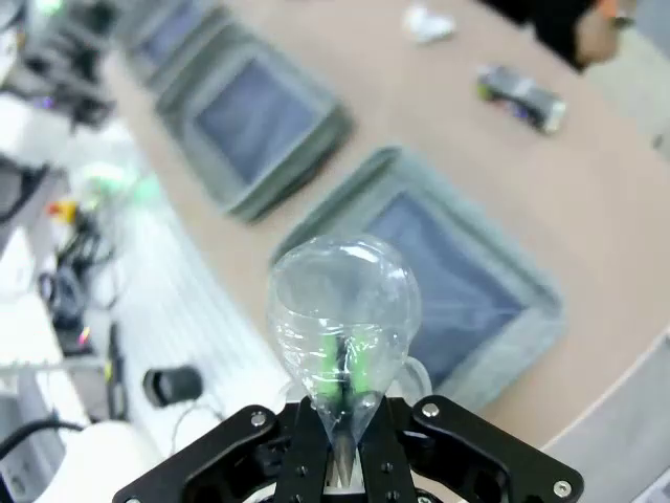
What's the distance from my viewpoint to the surface at (32, 232)? Use a full sentence.
The distance between the lens and the surface at (32, 232) is 237.1 centimeters.
Quick sanity check: the surface at (66, 109) more than 90 centimeters out from the camera? Return a boolean.
true
Guess how far the surface at (232, 195) is from the lens. Use a full sentence.
The depth at the surface at (232, 195) is 56.6 centimeters.
camera to the surface at (304, 290) longer than camera to the surface at (229, 105)? Return a boolean.
false
what depth is the surface at (204, 182) at
Use a full sentence.
In this image, the depth of the surface at (204, 182) is roughly 53.3 centimeters.
The surface at (515, 465) is how far from the camera? Use a full sentence.
From the lens, the surface at (515, 465) is about 7.4 centimeters away.
The surface at (66, 109) to the surface at (515, 465), how far? Use a full sentence.
The surface at (66, 109) and the surface at (515, 465) are 301.4 centimeters apart.
